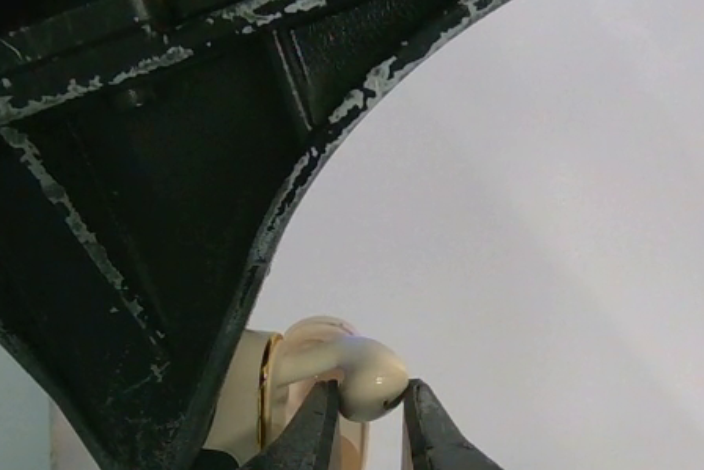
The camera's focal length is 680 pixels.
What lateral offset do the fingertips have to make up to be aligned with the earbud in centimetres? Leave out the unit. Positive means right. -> -0.4
